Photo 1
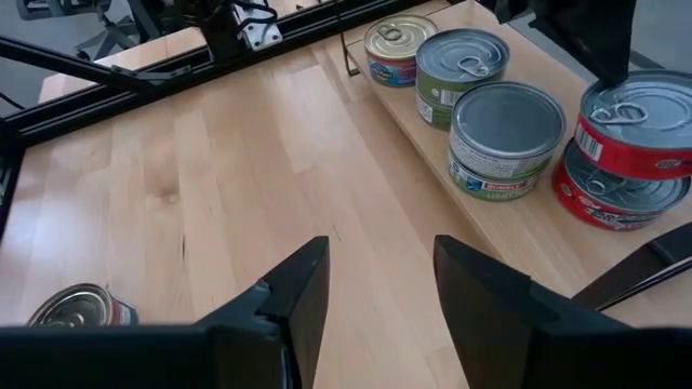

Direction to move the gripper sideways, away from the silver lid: left.
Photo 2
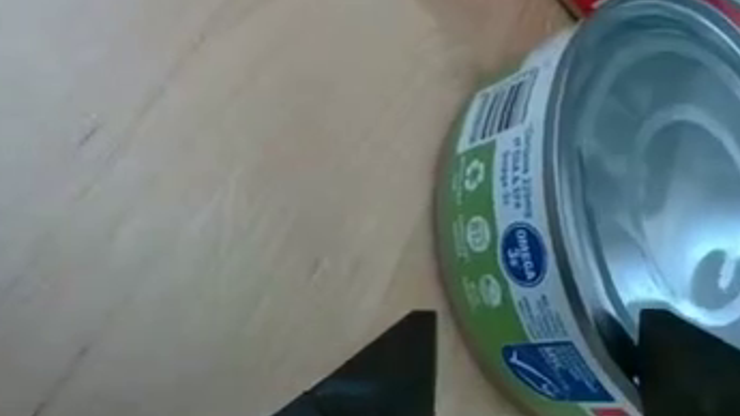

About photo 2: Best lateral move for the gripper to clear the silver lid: left.
